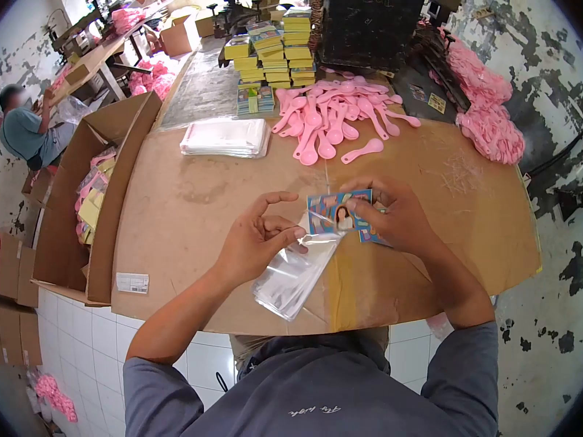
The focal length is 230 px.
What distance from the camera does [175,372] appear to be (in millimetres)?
280

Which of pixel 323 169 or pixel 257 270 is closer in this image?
pixel 257 270

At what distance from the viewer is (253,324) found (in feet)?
1.118

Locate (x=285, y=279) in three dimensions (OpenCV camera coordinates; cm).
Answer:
(-0.9, 10.0, 35.9)

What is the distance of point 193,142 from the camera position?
42.9 centimetres

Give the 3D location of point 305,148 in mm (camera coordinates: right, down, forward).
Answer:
(28, -142, 439)

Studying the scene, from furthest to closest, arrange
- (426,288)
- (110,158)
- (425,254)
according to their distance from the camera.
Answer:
(110,158)
(426,288)
(425,254)

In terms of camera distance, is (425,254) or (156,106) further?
(156,106)

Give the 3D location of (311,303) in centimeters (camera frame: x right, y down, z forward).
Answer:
(3.4, 13.9, 35.0)

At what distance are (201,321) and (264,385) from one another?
149 millimetres

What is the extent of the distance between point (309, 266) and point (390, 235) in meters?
0.153

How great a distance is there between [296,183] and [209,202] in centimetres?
17.2

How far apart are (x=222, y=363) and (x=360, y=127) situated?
1.106m

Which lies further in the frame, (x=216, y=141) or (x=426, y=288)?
(x=216, y=141)

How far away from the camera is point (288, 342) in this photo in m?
0.453

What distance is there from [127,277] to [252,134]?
15.61 inches

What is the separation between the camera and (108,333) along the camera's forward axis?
3.308ft

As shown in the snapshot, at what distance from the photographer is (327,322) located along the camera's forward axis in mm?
341

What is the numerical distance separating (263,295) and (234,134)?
12.67 inches

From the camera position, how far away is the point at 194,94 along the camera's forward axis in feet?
1.785

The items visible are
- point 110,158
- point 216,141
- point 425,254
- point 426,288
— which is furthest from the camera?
point 110,158

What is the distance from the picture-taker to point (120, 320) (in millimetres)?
1077

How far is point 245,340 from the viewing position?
0.505 metres
